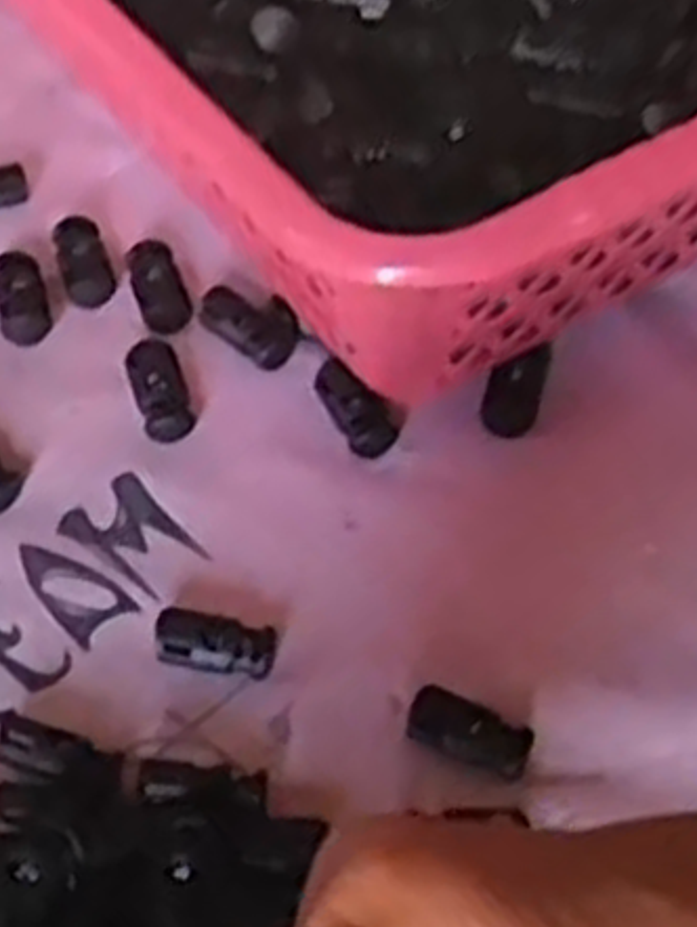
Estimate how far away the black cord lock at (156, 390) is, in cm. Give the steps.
Endpoints: (143, 338), (178, 441)
True span ~ 2.8 cm
Span in the image = sqrt((178 - 143)**2 + (441 - 338)**2) = 109 px
Focal length ~ 1620 px
Depth = focal length * true span / span in the image = 1620 * 2.8 / 109 = 41.6 cm
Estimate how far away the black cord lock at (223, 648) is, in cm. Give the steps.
Endpoints: (154, 632), (276, 655)
True span ~ 2.8 cm
Span in the image = sqrt((276 - 154)**2 + (655 - 632)**2) = 124 px
Depth = focal length * true span / span in the image = 1620 * 2.8 / 124 = 36.6 cm
